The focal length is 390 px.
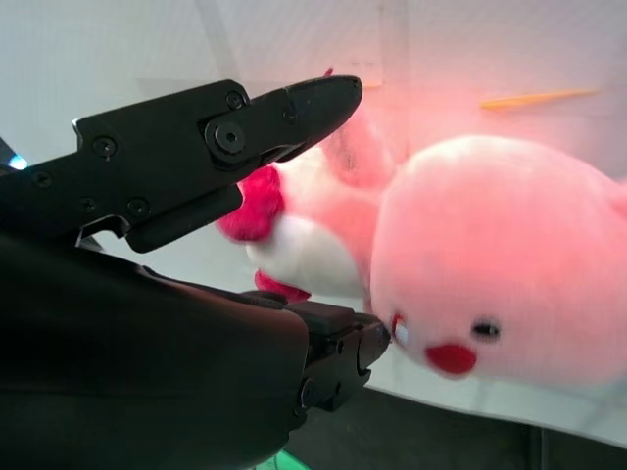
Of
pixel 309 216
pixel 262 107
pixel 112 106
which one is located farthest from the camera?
pixel 112 106

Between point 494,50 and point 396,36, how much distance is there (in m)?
0.04

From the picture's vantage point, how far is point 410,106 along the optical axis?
7.27 inches

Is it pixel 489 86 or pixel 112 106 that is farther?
pixel 112 106

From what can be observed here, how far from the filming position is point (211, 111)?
79 millimetres

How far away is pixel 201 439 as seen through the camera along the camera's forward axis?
69 millimetres

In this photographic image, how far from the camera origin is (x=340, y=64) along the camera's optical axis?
180mm

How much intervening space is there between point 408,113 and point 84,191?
158mm

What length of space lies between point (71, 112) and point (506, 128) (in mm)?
279

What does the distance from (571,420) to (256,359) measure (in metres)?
0.43

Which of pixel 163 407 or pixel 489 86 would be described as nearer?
pixel 163 407

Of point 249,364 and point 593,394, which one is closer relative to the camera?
point 249,364

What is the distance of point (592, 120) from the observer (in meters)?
0.16

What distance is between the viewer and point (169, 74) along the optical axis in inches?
8.55

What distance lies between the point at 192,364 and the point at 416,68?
15.7 cm

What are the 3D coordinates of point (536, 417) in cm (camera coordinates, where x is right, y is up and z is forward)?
(22.7, -18.5, 39.3)

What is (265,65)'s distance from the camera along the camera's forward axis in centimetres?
19.3

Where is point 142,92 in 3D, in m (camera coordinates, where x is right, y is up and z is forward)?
(-0.106, 0.089, 0.233)

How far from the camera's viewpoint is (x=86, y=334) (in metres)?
0.06

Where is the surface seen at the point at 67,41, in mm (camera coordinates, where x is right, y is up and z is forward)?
(-145, 115, 223)

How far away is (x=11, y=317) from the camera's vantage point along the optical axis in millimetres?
49

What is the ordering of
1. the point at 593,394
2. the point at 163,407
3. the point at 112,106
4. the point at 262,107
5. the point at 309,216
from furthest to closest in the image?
the point at 593,394
the point at 112,106
the point at 309,216
the point at 262,107
the point at 163,407
